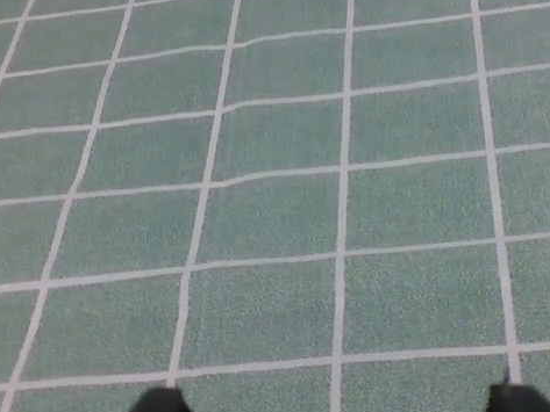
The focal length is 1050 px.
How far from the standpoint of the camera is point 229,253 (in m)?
0.327

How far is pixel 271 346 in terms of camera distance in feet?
0.977

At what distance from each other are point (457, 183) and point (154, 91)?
0.129m

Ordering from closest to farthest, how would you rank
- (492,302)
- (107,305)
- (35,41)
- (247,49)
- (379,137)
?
(492,302) < (107,305) < (379,137) < (247,49) < (35,41)

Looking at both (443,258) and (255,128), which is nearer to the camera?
(443,258)

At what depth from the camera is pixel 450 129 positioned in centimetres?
34.7

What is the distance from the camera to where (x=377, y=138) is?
0.350 m

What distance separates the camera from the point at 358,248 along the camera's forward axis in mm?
317

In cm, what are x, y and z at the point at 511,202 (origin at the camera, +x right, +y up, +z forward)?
(7.2, 0.1, 31.7)

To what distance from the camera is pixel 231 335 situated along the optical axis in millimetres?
304

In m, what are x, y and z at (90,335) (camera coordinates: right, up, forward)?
(-0.055, -0.039, 0.315)

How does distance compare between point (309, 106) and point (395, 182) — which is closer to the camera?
point (395, 182)

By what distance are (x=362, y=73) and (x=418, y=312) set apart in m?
0.115

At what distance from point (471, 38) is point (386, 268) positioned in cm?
11.3

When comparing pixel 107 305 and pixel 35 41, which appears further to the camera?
pixel 35 41

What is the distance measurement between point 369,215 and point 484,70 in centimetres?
7.7

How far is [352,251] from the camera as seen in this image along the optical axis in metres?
0.317

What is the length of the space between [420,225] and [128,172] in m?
0.108

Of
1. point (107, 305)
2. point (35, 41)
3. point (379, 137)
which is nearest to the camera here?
point (107, 305)

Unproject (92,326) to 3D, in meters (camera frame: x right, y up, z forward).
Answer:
(-0.055, -0.036, 0.317)

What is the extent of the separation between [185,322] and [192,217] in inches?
1.72

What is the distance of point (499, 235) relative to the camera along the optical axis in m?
0.309

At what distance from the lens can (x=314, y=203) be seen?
1.100 feet
